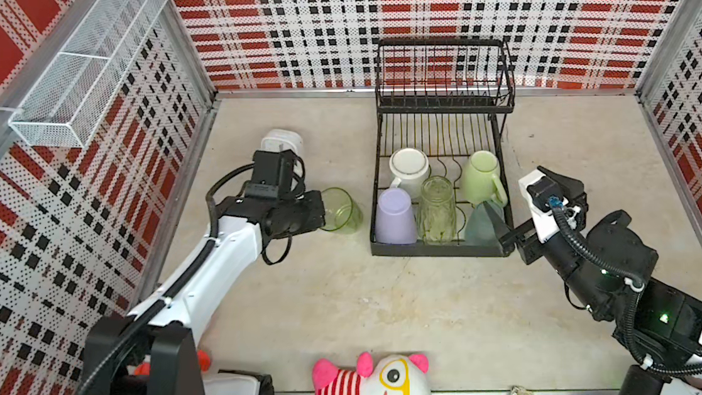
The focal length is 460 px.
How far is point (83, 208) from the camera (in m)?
0.81
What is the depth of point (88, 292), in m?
0.81
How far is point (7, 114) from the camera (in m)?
0.62
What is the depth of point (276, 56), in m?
1.21
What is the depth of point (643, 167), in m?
1.08
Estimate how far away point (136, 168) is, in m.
0.96
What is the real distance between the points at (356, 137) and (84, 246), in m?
0.59
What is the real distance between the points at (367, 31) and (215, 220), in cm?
69.2
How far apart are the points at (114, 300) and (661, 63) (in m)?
1.34
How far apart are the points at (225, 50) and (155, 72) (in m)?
0.19
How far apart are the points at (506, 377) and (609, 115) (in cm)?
72.0
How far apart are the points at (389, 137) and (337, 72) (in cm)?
27.9
